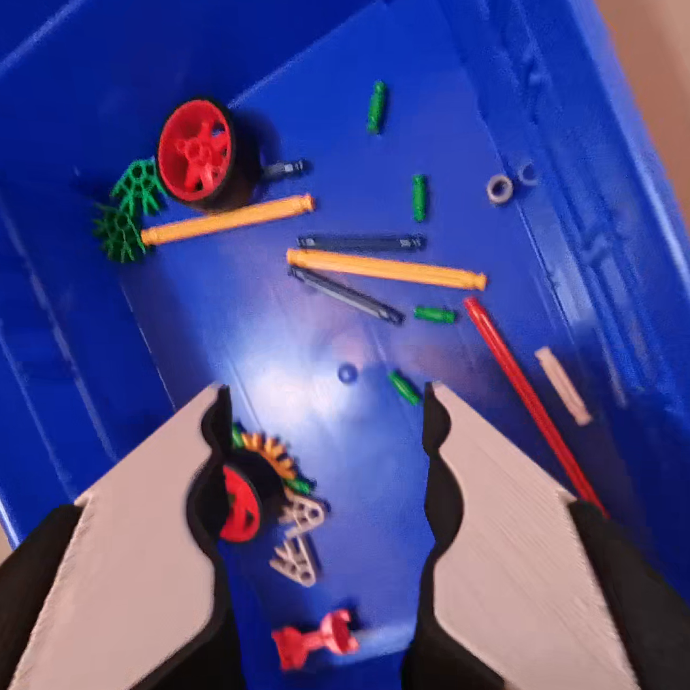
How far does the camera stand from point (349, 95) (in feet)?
0.805

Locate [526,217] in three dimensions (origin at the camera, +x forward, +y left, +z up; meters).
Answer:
(0.223, -0.071, 0.047)

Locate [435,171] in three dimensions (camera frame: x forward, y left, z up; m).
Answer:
(0.234, -0.037, 0.067)

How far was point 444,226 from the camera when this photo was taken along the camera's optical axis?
0.232 meters

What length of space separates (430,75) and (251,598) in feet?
0.812

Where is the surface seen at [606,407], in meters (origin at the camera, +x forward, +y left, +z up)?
(0.206, -0.102, -0.027)

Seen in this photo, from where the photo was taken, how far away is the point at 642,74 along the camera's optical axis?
8.53 inches

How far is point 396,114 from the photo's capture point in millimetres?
240

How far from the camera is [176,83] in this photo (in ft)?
0.777

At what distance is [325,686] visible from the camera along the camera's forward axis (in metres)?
0.224

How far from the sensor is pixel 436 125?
0.235m

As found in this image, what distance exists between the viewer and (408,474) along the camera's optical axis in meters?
0.234

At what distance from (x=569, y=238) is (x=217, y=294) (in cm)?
15.6

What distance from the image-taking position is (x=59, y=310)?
0.233 metres

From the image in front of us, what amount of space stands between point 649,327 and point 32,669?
15.2cm
